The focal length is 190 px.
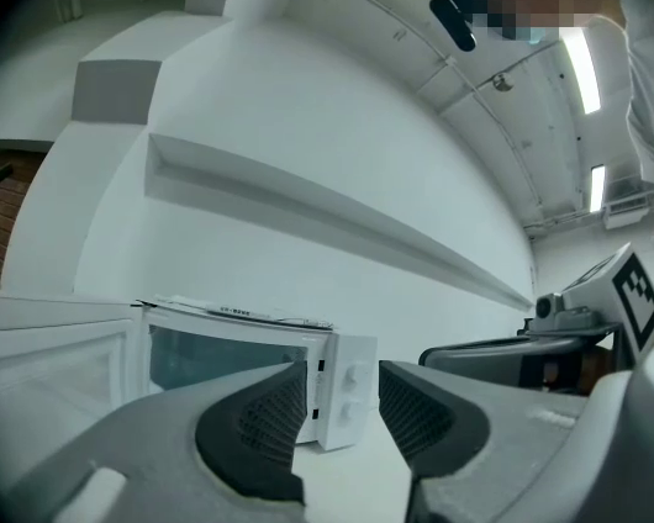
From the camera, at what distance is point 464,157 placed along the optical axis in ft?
4.813

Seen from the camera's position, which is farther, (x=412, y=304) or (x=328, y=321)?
(x=412, y=304)

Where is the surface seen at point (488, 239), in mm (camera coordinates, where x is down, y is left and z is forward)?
(-215, -1420, 1296)

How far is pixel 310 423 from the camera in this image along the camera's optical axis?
11.69 inches

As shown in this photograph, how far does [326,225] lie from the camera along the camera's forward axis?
0.807m

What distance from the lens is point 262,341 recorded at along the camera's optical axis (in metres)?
0.302

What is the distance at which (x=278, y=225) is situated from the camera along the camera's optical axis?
28.40 inches

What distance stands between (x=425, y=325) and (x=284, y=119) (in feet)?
4.031

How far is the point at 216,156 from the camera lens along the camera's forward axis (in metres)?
0.549

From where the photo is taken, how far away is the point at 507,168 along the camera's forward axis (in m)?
1.708

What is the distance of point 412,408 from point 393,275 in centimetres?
89.3

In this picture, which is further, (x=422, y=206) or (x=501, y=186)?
(x=501, y=186)

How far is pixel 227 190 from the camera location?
66.4 cm

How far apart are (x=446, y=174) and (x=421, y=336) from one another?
1160 mm

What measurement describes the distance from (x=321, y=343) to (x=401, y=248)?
0.793 meters

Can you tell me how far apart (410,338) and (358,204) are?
73.7 cm

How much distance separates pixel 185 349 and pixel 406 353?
3.098ft

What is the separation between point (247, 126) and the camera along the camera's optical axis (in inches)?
22.54

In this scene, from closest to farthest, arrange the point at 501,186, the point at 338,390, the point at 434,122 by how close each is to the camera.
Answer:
the point at 338,390
the point at 434,122
the point at 501,186

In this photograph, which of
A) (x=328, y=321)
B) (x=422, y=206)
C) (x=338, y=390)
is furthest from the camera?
(x=422, y=206)

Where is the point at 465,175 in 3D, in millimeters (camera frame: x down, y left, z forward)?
(-818, -1246, 1354)

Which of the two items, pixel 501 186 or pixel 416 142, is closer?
pixel 416 142

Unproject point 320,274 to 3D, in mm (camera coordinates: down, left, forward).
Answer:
(52, 28, 752)
